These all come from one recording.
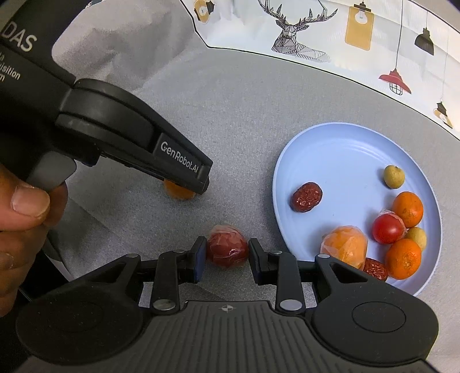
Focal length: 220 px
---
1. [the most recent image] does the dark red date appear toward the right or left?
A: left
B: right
B
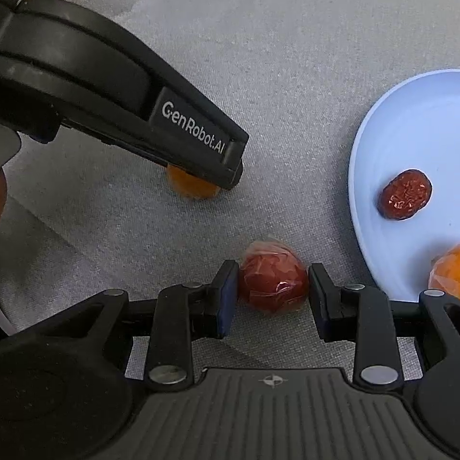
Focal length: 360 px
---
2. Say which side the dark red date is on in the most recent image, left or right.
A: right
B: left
A
